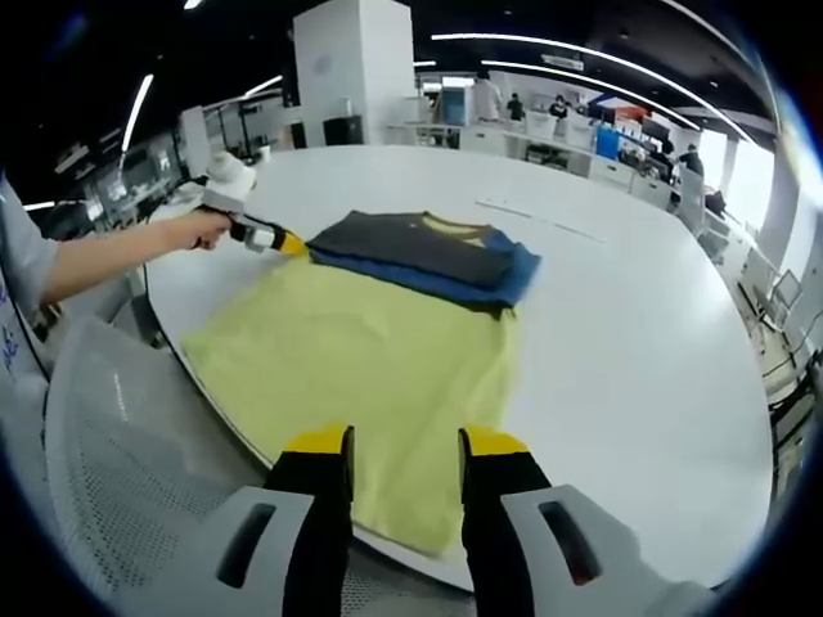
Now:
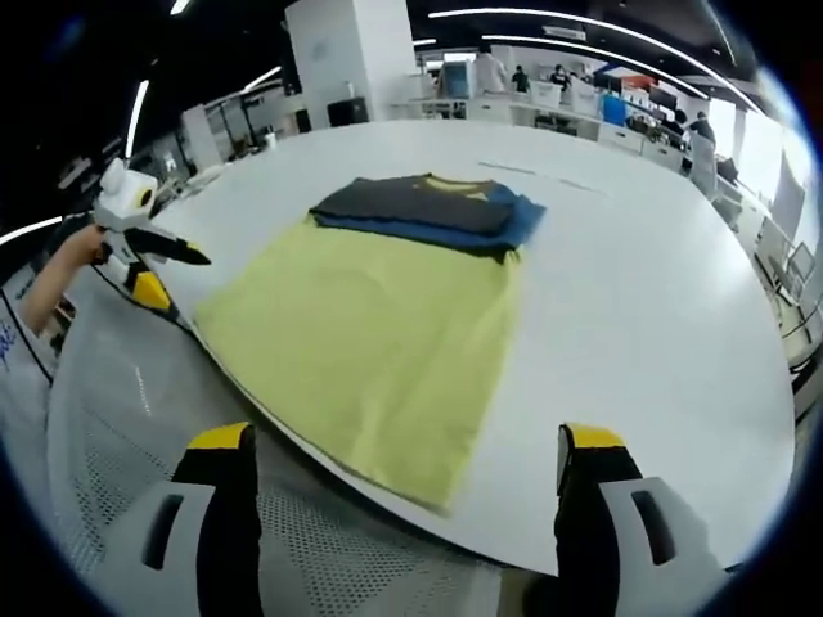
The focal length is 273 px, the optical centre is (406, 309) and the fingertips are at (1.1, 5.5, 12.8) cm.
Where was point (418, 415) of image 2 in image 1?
[419, 476]
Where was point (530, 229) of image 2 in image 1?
[526, 282]
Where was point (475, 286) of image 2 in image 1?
[472, 344]
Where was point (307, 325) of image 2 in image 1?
[306, 375]
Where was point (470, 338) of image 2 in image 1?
[468, 400]
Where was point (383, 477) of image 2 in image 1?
[386, 529]
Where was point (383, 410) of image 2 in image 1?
[385, 469]
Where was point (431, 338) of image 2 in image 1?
[430, 399]
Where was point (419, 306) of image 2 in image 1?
[418, 364]
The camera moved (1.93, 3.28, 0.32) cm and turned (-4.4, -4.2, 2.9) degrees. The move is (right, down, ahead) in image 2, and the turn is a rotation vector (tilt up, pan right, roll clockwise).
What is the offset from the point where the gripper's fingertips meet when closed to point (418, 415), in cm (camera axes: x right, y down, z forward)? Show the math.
In image 1: (419, 476)
Lens distortion: too large to triangulate
Estimated depth ≈ 17.4 cm
Right of the camera ≈ 0.8 cm
Down from the camera ≈ 7.2 cm
From the fingertips = (right, down, depth) − fingertips = (0.8, 7.2, 17.4) − (1.1, 5.5, 12.8) = (-0.3, 1.7, 4.6) cm
Is that point where the fingertips would close? no
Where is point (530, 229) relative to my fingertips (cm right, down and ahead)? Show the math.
In image 1: (526, 282)
Lens distortion: too large to triangulate
Estimated depth ≈ 29.3 cm
Right of the camera ≈ 14.8 cm
Down from the camera ≈ -9.6 cm
From the fingertips = (right, down, depth) − fingertips = (14.8, -9.6, 29.3) − (1.1, 5.5, 12.8) = (13.7, -15.1, 16.5) cm
Is that point where the fingertips would close? no
